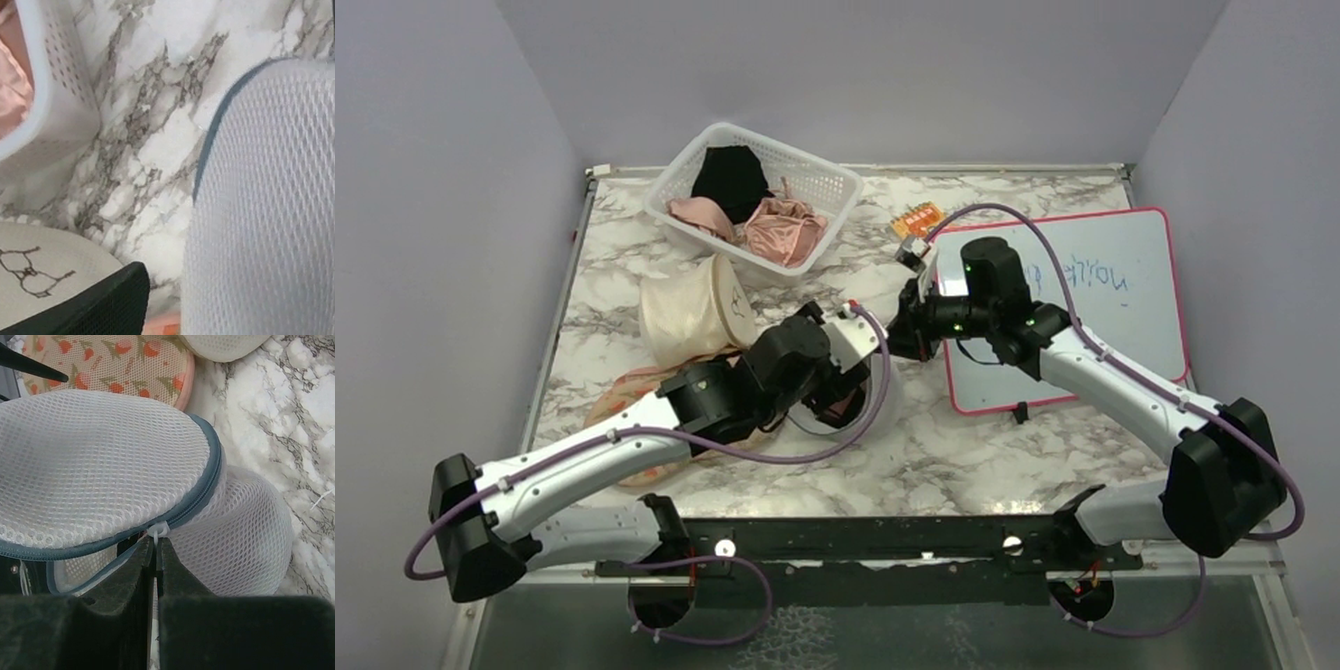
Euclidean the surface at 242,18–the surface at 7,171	8.7 inches
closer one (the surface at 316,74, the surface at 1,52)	the surface at 316,74
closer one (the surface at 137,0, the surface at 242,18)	the surface at 242,18
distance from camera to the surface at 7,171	16.5 inches
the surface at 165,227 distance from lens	15.6 inches
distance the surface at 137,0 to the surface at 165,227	7.9 inches
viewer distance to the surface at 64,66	15.9 inches
